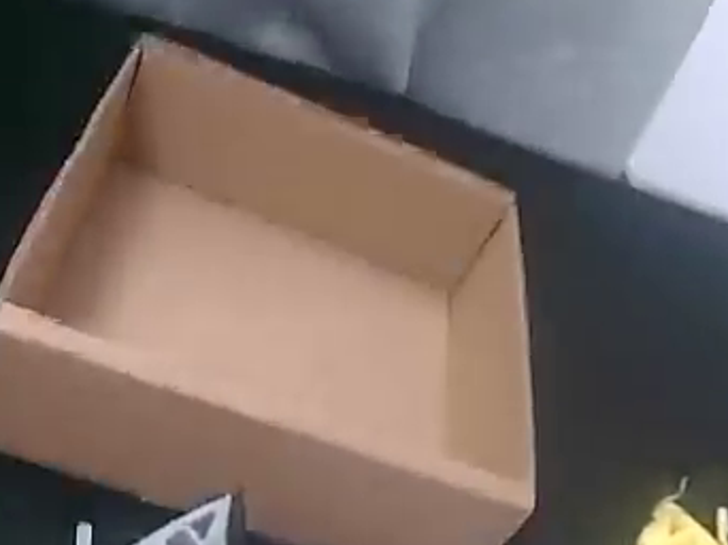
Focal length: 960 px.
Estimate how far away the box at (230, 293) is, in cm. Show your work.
Actual span ≈ 16.5 cm
Edges: (26, 228), (531, 390)
Span in pixels = √((531 − 26)² + (390 − 228)²) = 530 px
Depth = focal length × actual span / span in pixels = 960 × 16.5 / 530 = 29.9 cm
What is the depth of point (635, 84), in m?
0.53
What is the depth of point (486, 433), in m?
0.33
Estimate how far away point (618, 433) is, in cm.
40.0
